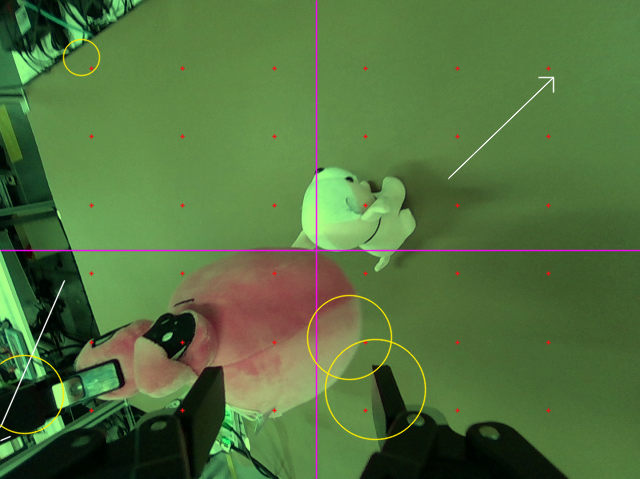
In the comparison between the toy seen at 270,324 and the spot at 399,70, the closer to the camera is the toy seen at 270,324.
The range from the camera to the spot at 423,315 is 64.2 centimeters.
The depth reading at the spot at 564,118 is 45.5 centimeters.
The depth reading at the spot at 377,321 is 70.0 centimeters.
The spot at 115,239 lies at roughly 121.1 centimeters from the camera.
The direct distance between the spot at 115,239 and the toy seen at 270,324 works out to 117.7 centimeters.
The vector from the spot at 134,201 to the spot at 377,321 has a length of 77.0 centimeters.
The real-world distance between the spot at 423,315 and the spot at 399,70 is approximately 38.5 centimeters.
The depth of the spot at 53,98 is 118.5 centimeters.
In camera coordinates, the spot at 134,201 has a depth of 107.3 centimeters.
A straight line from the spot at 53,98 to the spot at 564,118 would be 136.8 centimeters long.
